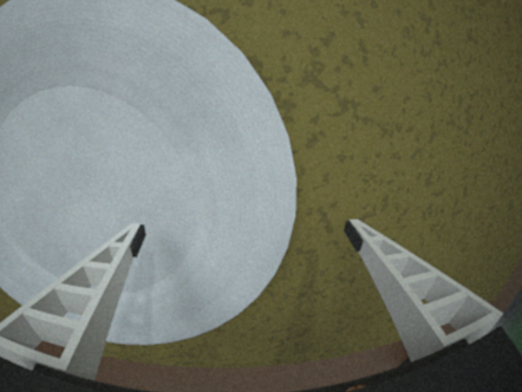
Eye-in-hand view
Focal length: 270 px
<question>What forward distance along the gripper's pointing direction separates the fingertips from the surface at <84, 93>? Reply in plain English.</question>
<answer>The forward offset of the surface at <84, 93> from the gripper's fingertips along the tool axis is 18 millimeters.</answer>
<question>L/R offset to the plate near <115, 149> from the tips? Reply in plain English.</question>
<answer>The left/right displacement of the plate near <115, 149> relative to the tool tip is 65 millimeters to the left.</answer>
<question>How far forward must the end effector still travel before its fingertips come level with the surface at <408, 19>? Reply in plain English.</question>
<answer>Along the tool axis, the surface at <408, 19> sits beyond the tool tip by 34 millimeters.</answer>
<question>If we only count the gripper's forward direction, how far is the plate near <115, 149> from the fingertips? Reply in plain English.</question>
<answer>The along-axis distance from the fingertips to the plate near <115, 149> works out to 19 millimeters.</answer>
<question>Work out how much the end effector should move sideways and vertically to point at the surface at <84, 93>. Reply in plain English.</question>
<answer>Depth aside, aligning with the surface at <84, 93> needs a move of 78 millimeters to the left and 62 millimeters up.</answer>
<question>side-to-side offset of the surface at <408, 19> from fingertips
Reply in plain English.</question>
<answer>The left-right offset of the surface at <408, 19> with respect to the end effector is 94 millimeters to the right.</answer>
<question>vertical offset, wrist-cam image, gripper line to the plate near <115, 149>
Reply in plain English.</question>
<answer>The vertical component of the plate near <115, 149>'s offset from the gripper axis, in the wrist image, is 33 millimeters up.</answer>
<question>How far up or down in the gripper frame must the TCP shift to be aligned with the surface at <408, 19>? Reply in plain English.</question>
<answer>To line the gripper up with the surface at <408, 19> in its own frame, it must move 108 millimeters up.</answer>
